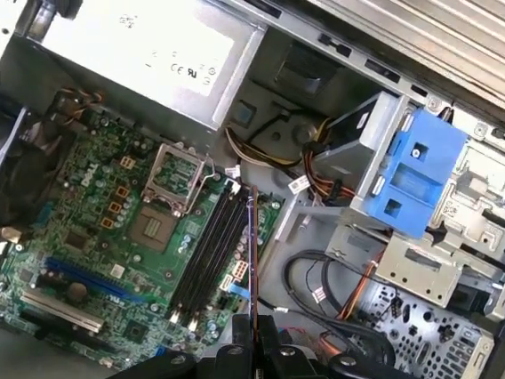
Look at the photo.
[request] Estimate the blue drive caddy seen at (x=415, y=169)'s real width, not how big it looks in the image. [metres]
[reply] roughly 0.044 metres
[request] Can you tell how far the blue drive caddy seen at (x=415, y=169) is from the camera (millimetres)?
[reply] roughly 238 millimetres
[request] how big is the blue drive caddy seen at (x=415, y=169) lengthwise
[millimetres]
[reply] roughly 81 millimetres
